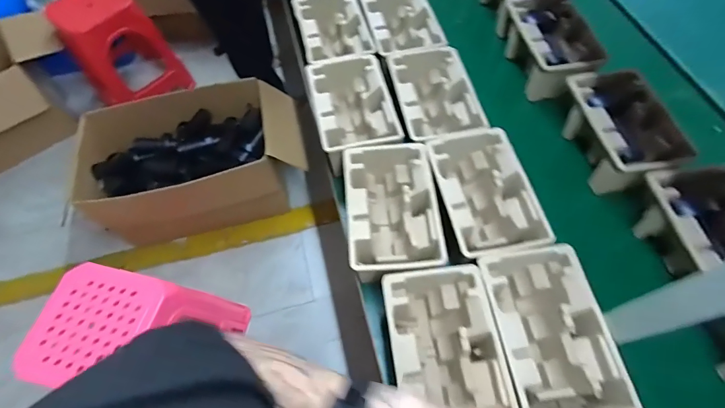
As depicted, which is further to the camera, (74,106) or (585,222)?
(74,106)

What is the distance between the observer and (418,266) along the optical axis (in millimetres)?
562

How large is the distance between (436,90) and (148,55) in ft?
5.732

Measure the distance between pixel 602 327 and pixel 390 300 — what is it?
28.4cm

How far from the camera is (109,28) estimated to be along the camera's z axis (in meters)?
1.519

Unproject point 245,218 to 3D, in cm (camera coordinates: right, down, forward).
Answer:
(-46.2, 5.9, 148.6)

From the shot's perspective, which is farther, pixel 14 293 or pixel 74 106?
pixel 74 106

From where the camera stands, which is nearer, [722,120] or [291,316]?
[722,120]

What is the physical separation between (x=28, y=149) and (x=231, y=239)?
3.614ft

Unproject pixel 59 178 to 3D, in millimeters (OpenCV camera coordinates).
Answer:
(-1321, -111, 1645)

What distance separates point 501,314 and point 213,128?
1.287 m

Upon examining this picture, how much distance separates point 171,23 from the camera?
192.0 centimetres

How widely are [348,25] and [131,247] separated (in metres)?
1.170

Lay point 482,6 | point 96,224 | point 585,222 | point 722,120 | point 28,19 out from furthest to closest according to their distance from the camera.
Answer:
point 28,19 > point 96,224 > point 482,6 > point 722,120 > point 585,222

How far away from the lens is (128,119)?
54.98 inches

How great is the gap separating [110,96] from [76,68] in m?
0.203

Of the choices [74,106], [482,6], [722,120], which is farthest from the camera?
[74,106]

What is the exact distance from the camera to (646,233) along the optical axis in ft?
2.178

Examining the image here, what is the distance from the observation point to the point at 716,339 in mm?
574

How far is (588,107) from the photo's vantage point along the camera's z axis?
682 mm

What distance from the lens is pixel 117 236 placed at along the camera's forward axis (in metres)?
1.402

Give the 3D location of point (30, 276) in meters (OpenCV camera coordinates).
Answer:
(-1.469, 0.323, 1.668)

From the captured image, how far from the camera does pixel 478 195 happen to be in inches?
27.24
